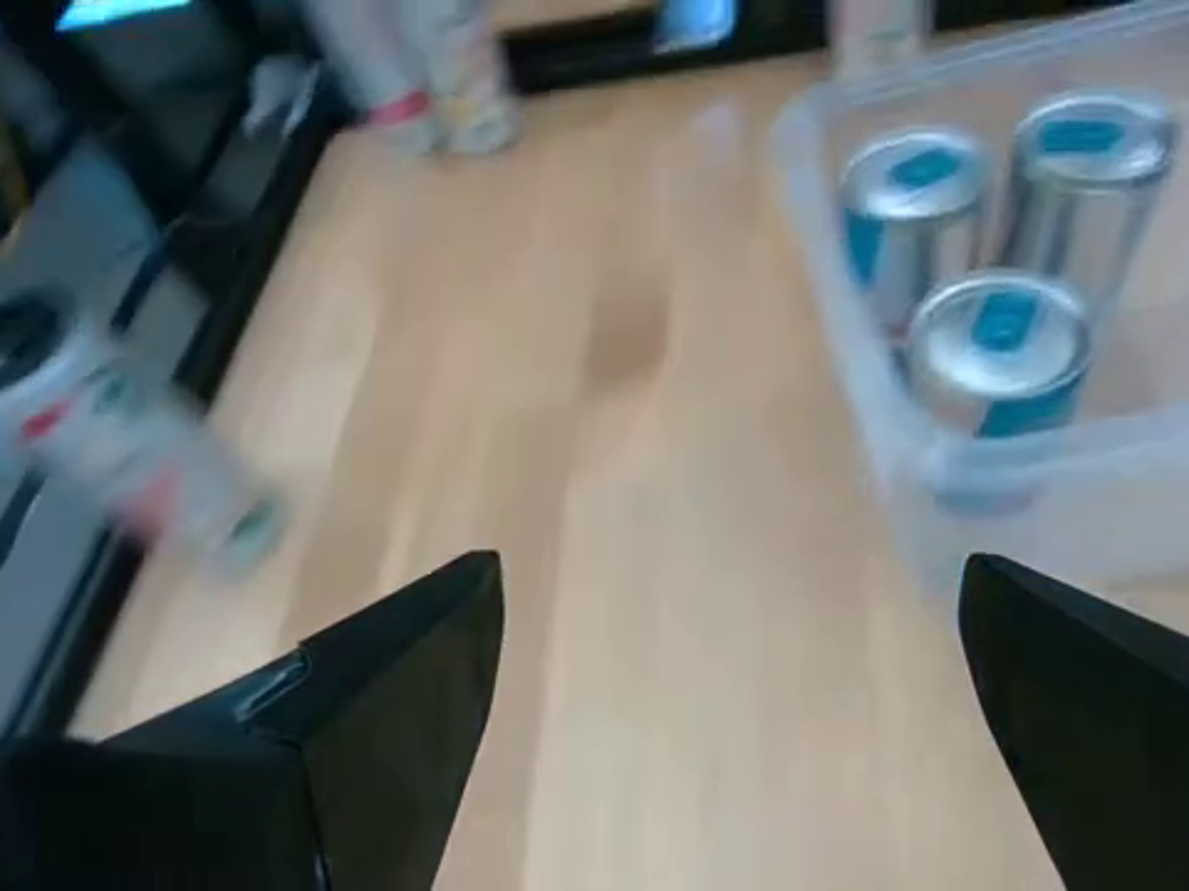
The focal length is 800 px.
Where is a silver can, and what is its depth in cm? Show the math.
Location: (1093, 139)
Edge pixels: (1011, 162), (1149, 218)
Size in pixels = √((1149 − 1011)² + (218 − 162)²) = 149 px
Actual size ≈ 5.2 cm
Depth = focal length × actual size / size in pixels = 800 × 5.2 / 149 = 27.9 cm
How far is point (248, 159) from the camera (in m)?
0.64
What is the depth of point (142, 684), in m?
0.39
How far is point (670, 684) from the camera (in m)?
0.34
